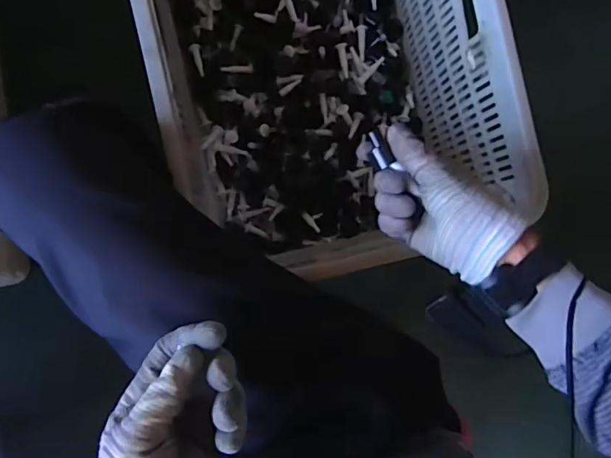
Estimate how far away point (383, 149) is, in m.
0.427
